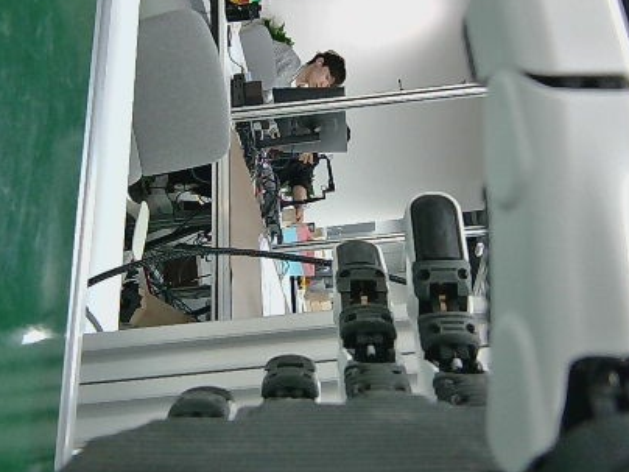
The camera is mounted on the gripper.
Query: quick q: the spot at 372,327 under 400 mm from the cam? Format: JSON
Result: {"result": true}
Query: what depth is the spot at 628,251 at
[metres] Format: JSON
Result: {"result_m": 0.186}
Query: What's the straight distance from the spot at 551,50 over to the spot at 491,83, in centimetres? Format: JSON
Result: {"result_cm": 2.0}
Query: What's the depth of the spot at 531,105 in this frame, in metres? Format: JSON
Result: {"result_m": 0.198}
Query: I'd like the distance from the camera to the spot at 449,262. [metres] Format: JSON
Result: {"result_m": 0.249}
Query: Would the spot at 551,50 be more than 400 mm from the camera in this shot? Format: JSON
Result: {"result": false}
